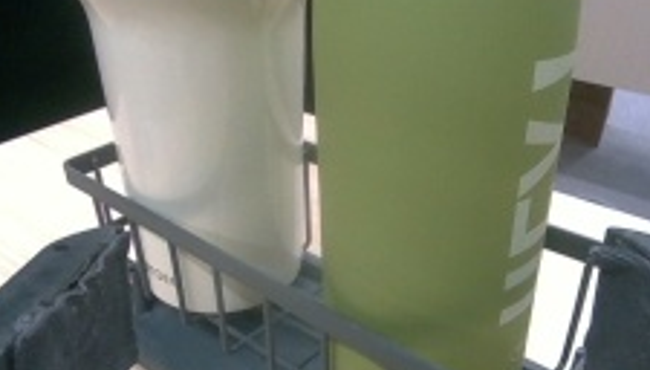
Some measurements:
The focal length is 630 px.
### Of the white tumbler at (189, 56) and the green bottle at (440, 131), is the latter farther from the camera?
no

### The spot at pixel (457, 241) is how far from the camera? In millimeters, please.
166 millimeters

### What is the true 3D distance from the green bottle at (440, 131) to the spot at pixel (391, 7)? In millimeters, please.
31 millimeters

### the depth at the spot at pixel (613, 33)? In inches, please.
59.5 inches

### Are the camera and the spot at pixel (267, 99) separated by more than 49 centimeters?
no

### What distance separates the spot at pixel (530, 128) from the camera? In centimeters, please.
15.5 centimeters

